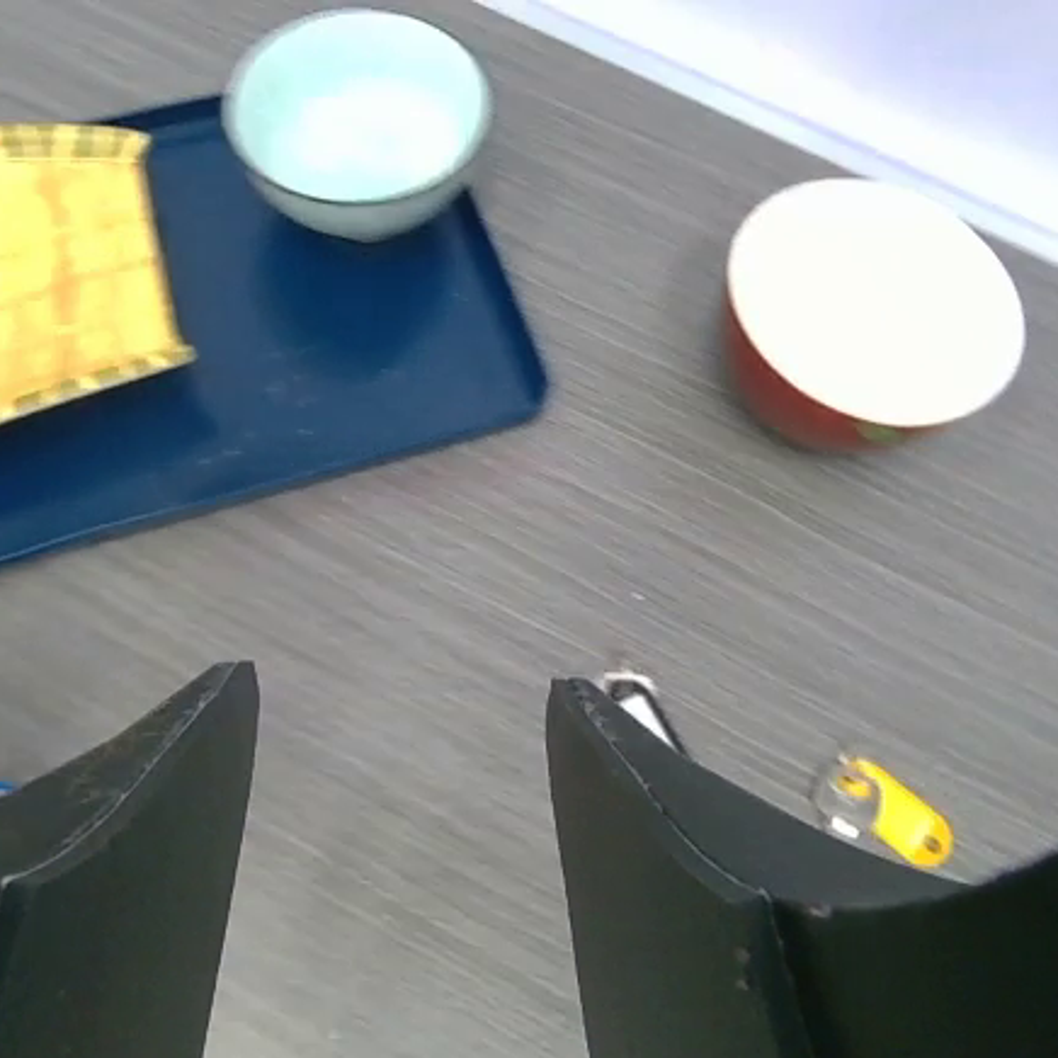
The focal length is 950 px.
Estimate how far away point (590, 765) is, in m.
0.11
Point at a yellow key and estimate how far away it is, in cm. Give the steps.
Position in the image: (896, 814)
Opposite edges: (817, 780), (952, 847)
Apparent size = sqrt((952 - 817)^2 + (847 - 780)^2) = 151 px
Physical size: about 5.5 cm
Distance = focal length * physical size / apparent size = 950 * 5.5 / 151 = 34.6 cm
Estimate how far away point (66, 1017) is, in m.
0.07
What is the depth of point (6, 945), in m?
0.06
